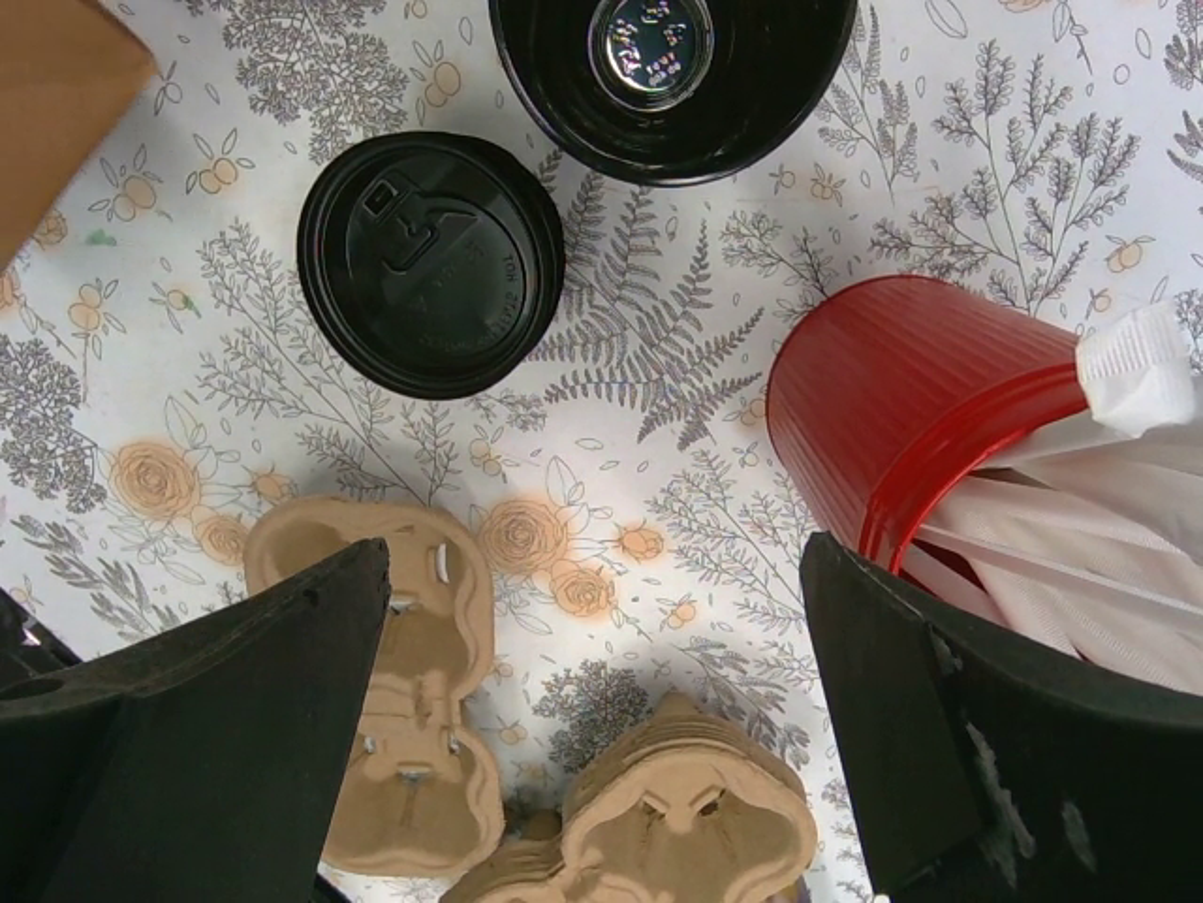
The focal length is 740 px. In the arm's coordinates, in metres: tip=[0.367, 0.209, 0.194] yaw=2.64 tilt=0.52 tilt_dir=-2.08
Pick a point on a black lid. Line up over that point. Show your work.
Black lid: pixel (427, 239)
Where the gripper would land: (599, 358)
Error right in the picture: about -0.061 m
Error up in the picture: about 0.052 m
Picture right, in the arm's axes = (cos(yaw), sin(yaw)) = (cos(2.64), sin(2.64)) = (-0.877, 0.481)
Picture up, in the arm's axes = (-sin(yaw), cos(yaw)) = (-0.481, -0.877)
Move = error right * picture right + error up * picture up = -0.061 * (-0.877, 0.481) + 0.052 * (-0.481, -0.877) = (0.028, -0.075) m
Target = tip + move = (0.367, 0.209) + (0.028, -0.075) = (0.395, 0.134) m
Length of the move = sqrt(0.028^2 + (-0.075)^2) = 0.080 m
Lined up already (within 0.02 m)? 0.080 >= 0.02, so no
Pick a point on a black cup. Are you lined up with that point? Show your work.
Black cup: pixel (662, 93)
Where the gripper would land: (599, 358)
Error right in the picture: about 0.023 m
Error up in the picture: about 0.102 m
Picture right, in the arm's axes = (cos(yaw), sin(yaw)) = (cos(2.64), sin(2.64)) = (-0.877, 0.481)
Picture up, in the arm's axes = (-sin(yaw), cos(yaw)) = (-0.481, -0.877)
Move = error right * picture right + error up * picture up = 0.023 * (-0.877, 0.481) + 0.102 * (-0.481, -0.877) = (-0.069, -0.078) m
Target = tip + move = (0.367, 0.209) + (-0.069, -0.078) = (0.298, 0.131) m
Length of the move = sqrt((-0.069)^2 + (-0.078)^2) = 0.104 m
Lined up (within 0.02 m)? 0.104 >= 0.02, so no
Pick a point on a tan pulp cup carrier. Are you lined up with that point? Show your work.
Tan pulp cup carrier: pixel (420, 798)
Where the gripper would land: (599, 358)
Error right in the picture: about -0.097 m
Error up in the picture: about -0.238 m
Picture right, in the arm's axes = (cos(yaw), sin(yaw)) = (cos(2.64), sin(2.64)) = (-0.877, 0.481)
Picture up, in the arm's axes = (-sin(yaw), cos(yaw)) = (-0.481, -0.877)
Move = error right * picture right + error up * picture up = -0.097 * (-0.877, 0.481) + (-0.238) * (-0.481, -0.877) = (0.200, 0.162) m
Target = tip + move = (0.367, 0.209) + (0.200, 0.162) = (0.567, 0.371) m
Length of the move = sqrt(0.200^2 + 0.162^2) = 0.257 m
Lined up (within 0.02 m)? 0.257 >= 0.02, so no
